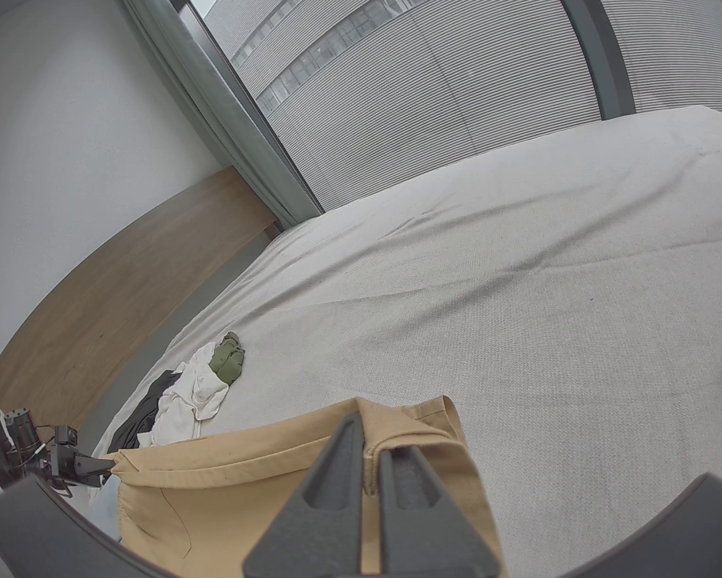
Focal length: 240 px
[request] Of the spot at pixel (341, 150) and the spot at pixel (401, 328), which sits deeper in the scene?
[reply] It's the spot at pixel (341, 150).
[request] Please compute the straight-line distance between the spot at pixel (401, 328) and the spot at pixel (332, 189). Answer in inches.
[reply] My estimate is 42.2 inches.
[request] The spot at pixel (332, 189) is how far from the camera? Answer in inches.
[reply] Its depth is about 46.4 inches.
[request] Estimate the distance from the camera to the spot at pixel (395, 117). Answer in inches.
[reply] Roughly 34.0 inches from the viewpoint.
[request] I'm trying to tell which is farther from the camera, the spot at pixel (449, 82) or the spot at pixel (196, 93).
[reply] The spot at pixel (196, 93) is more distant.
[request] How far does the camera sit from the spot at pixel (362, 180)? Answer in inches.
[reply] Maybe 42.8 inches.
